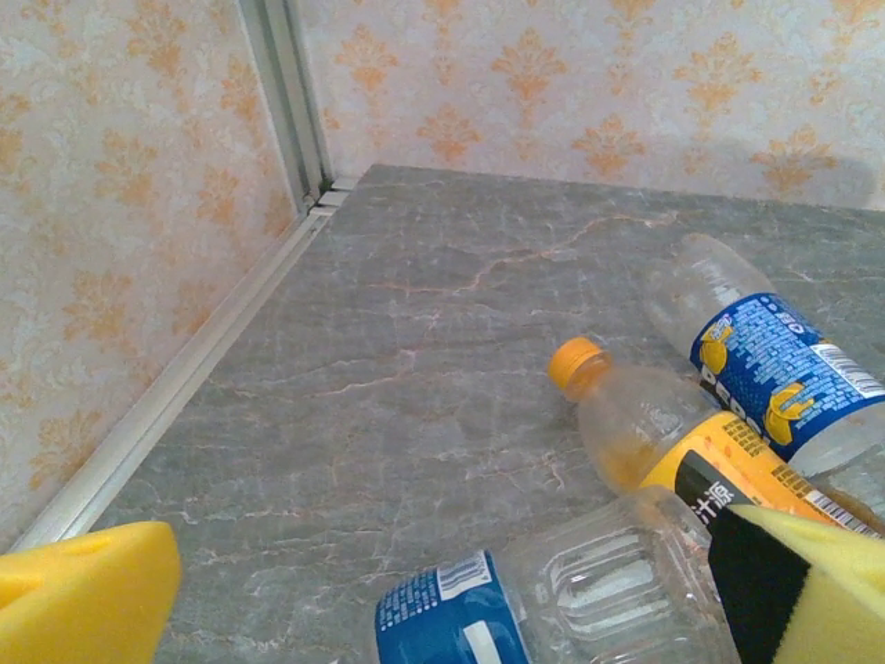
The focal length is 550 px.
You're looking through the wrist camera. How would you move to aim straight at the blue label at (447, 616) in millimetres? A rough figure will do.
2 right, 91 down
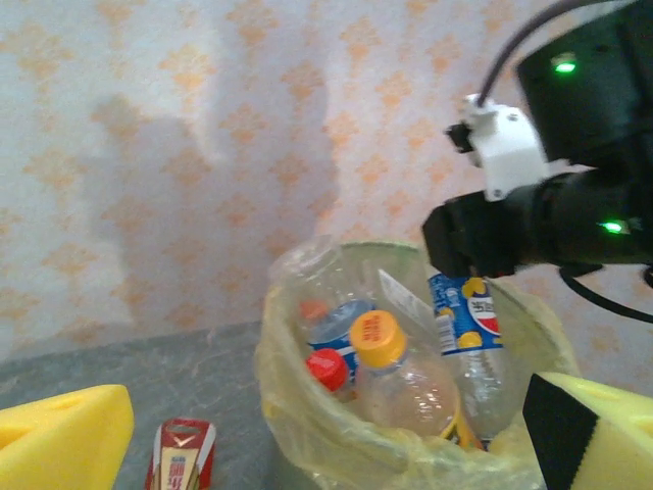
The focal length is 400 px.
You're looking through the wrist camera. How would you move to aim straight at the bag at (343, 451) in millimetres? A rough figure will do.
12 right, 168 down
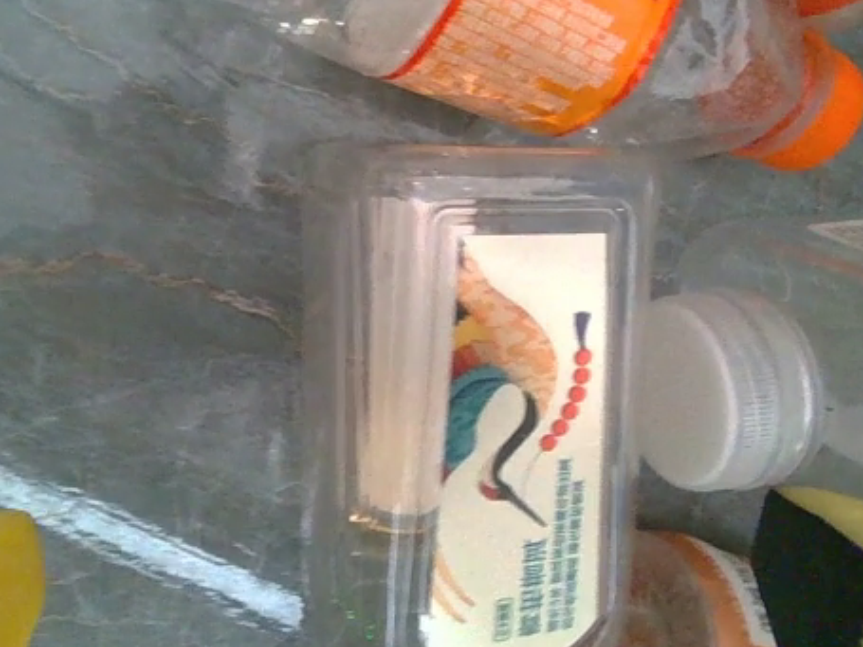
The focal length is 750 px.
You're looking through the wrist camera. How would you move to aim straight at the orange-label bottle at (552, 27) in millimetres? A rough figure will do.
25 right, 52 up
